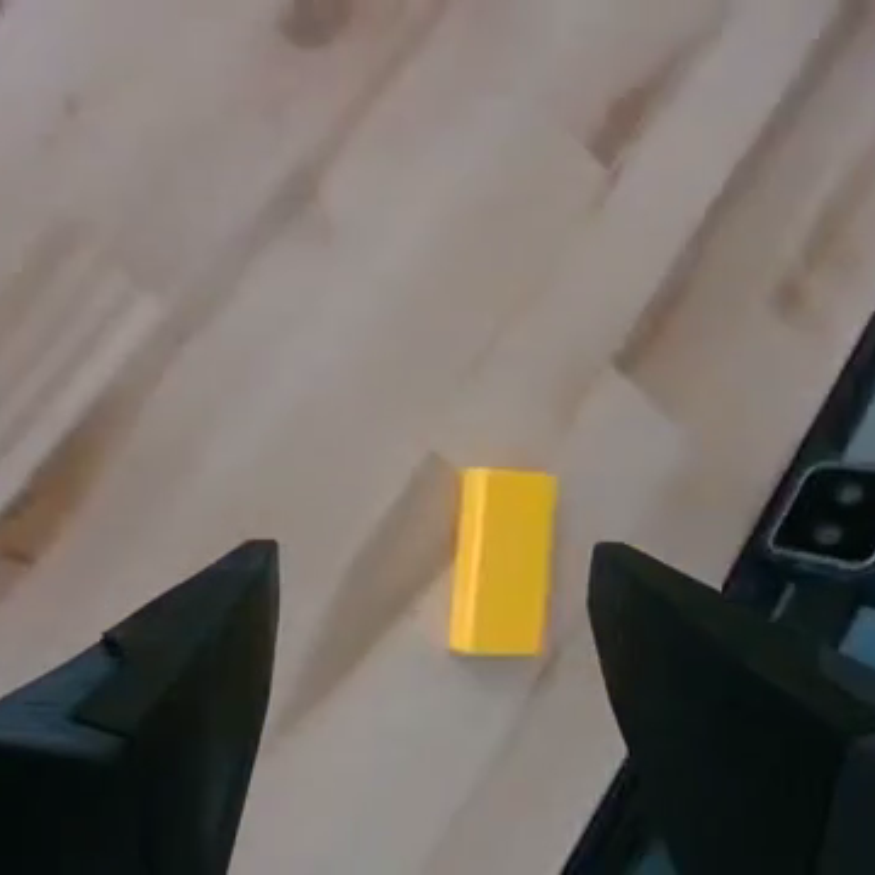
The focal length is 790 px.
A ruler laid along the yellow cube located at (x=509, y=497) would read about 6 centimetres.
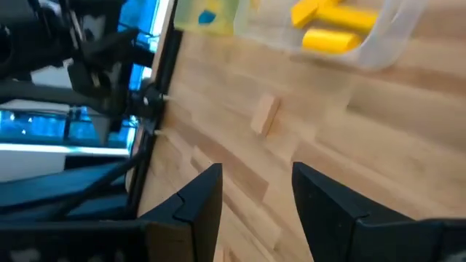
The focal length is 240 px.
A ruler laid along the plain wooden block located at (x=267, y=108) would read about 6 centimetres.
